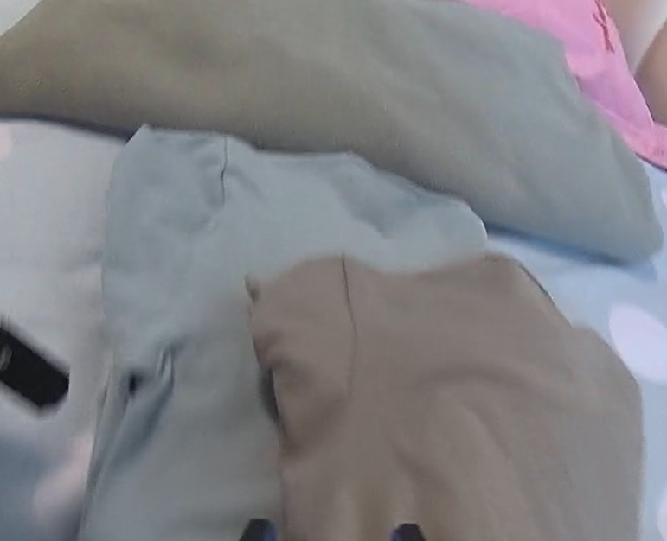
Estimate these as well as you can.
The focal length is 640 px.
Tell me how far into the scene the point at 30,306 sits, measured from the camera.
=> The depth is 11.7 inches.
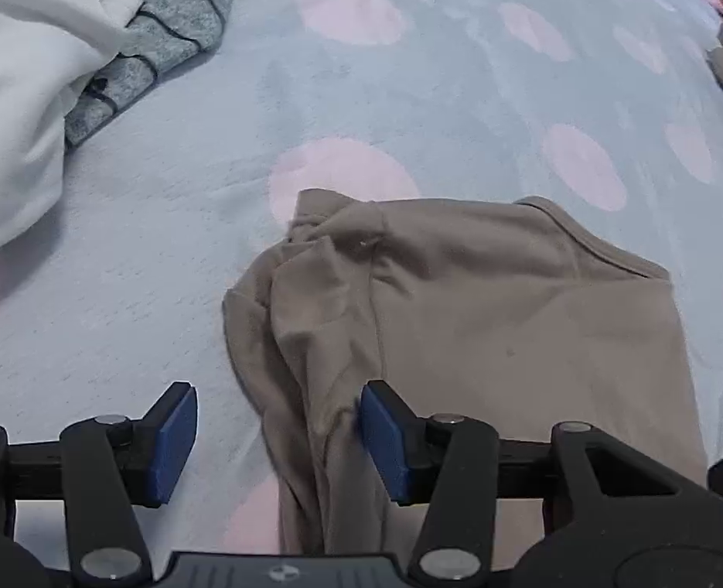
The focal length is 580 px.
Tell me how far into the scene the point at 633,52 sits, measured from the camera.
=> The depth is 19.6 inches.
